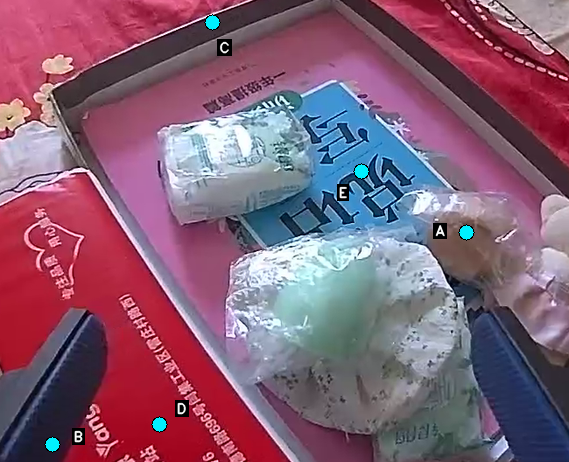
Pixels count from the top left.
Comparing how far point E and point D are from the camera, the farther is point E.
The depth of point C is 334 millimetres.
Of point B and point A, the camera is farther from point A.
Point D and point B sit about 76 millimetres from each other.
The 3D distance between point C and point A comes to 211 millimetres.
